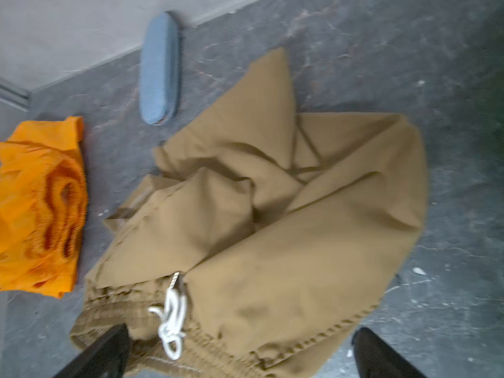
1. How much should the claw move across and up or down to aim at the blue-grey oval case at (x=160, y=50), in cm? Digits only. Positive means right and down.
[-11.3, -12.6]
2. depth of the blue-grey oval case
Report lengths in cm. Digits only.
33.8
